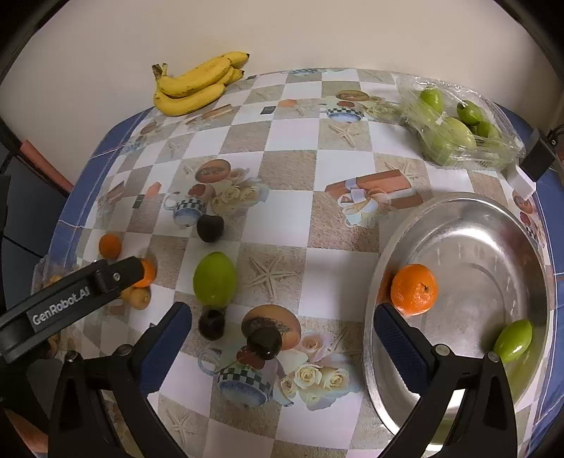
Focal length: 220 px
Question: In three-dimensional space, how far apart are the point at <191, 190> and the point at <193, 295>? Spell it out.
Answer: thirteen centimetres

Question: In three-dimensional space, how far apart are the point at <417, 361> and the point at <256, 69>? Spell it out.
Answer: fifty-one centimetres

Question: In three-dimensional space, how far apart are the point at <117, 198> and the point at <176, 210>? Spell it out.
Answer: seventeen centimetres

